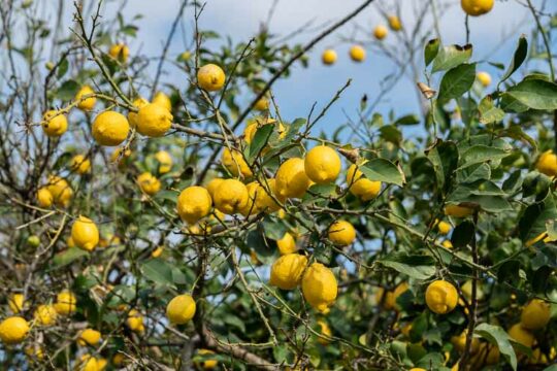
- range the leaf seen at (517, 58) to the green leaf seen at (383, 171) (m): 0.37
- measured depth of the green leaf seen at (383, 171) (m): 1.67
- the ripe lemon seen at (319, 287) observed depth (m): 1.71
